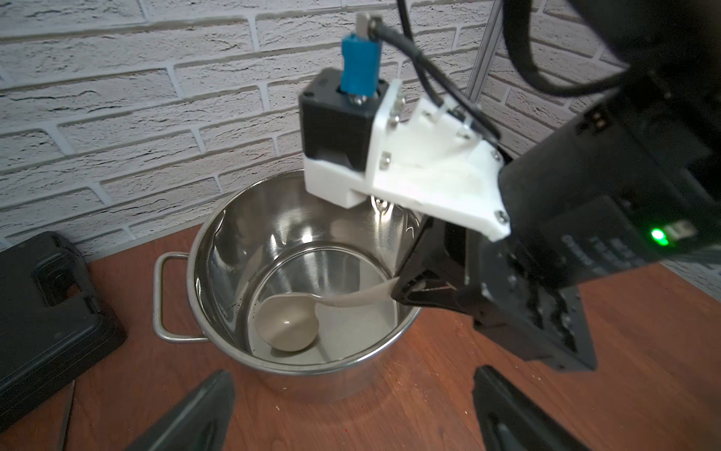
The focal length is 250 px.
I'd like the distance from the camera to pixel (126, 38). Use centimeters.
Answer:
around 34.0 cm
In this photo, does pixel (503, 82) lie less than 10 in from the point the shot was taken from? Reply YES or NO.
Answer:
NO
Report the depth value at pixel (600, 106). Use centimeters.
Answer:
around 9.1 cm
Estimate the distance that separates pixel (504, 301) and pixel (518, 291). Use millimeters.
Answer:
around 13 mm
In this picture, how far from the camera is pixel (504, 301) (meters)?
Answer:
around 0.102 m
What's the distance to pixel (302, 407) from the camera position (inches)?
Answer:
around 12.7 in
